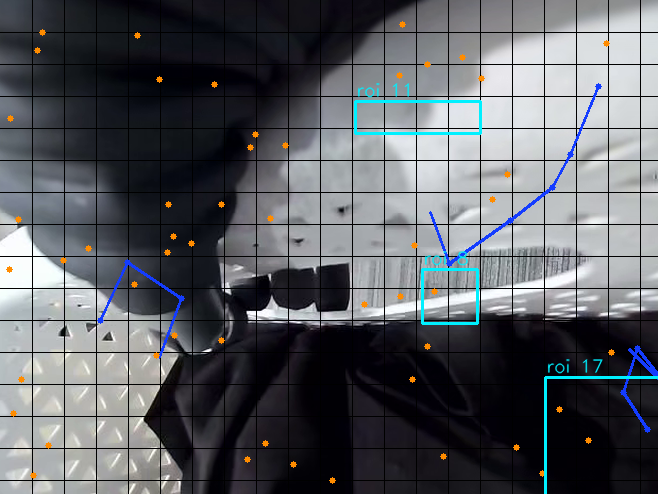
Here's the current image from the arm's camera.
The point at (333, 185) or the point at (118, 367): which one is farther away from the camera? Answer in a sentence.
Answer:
The point at (118, 367) is the farther one.
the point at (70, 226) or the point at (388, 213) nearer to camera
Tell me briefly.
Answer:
Going with the point at (70, 226).
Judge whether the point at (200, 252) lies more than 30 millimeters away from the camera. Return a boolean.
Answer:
True
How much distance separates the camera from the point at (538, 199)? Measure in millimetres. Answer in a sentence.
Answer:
It's 64 millimeters away.
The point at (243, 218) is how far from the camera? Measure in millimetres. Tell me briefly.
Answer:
79 millimeters, roughly.
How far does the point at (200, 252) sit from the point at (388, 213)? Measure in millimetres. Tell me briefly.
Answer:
Somewhere around 41 millimeters.
